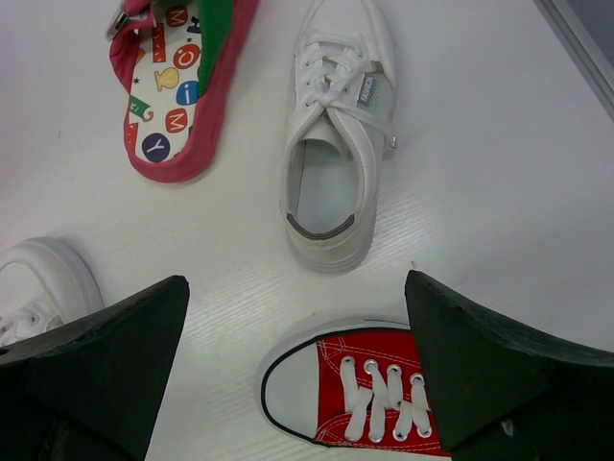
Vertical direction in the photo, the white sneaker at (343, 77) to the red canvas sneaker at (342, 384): down.
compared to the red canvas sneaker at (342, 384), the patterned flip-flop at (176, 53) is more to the left in this shot.
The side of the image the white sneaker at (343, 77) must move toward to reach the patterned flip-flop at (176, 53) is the left.
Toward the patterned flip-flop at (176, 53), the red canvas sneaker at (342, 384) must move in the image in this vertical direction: up.
